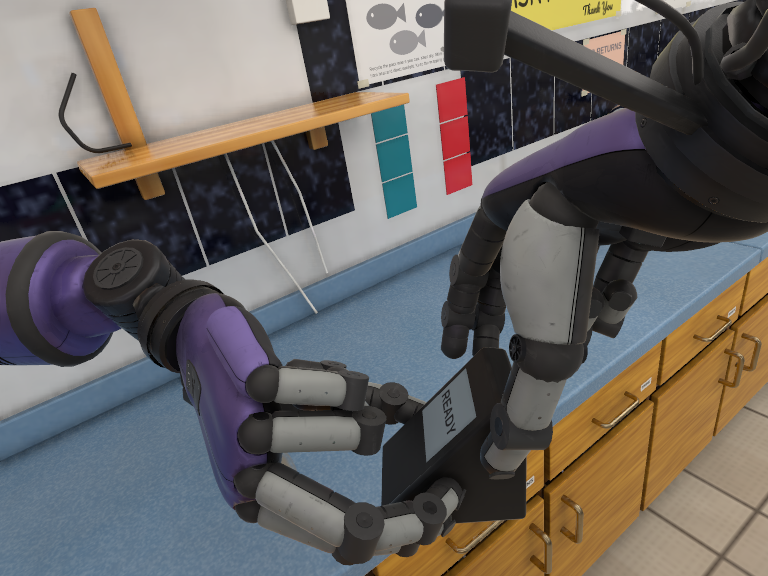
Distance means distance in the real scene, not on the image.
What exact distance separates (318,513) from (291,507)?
19mm

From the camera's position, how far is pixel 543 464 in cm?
91.9

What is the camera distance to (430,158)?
4.404ft

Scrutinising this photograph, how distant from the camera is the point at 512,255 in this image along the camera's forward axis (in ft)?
0.921

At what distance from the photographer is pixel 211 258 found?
1.075 meters

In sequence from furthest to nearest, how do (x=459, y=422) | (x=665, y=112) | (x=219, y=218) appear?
(x=219, y=218), (x=459, y=422), (x=665, y=112)

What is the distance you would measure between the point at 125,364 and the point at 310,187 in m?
0.553

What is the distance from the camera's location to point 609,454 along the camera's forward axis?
3.549 feet

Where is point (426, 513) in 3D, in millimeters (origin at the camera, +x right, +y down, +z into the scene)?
(30, 160, 353)

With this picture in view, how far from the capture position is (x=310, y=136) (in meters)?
1.102

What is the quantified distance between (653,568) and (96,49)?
67.29 inches

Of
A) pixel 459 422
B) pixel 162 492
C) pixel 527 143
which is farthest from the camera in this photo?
pixel 527 143

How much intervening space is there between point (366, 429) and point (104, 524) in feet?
2.130

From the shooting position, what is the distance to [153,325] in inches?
17.76

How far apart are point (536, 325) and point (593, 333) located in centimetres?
81.3

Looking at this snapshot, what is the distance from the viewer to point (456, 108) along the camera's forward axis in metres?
1.338

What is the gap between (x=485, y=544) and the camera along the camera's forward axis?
0.903 metres

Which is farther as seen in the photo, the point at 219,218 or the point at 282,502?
the point at 219,218

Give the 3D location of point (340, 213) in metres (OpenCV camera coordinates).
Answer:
(-0.107, -0.184, 1.228)

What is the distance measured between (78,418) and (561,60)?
3.701ft

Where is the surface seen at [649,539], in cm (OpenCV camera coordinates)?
(73.3, 69.4, 137.4)

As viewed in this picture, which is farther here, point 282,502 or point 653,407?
point 653,407

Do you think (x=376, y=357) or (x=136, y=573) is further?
(x=376, y=357)
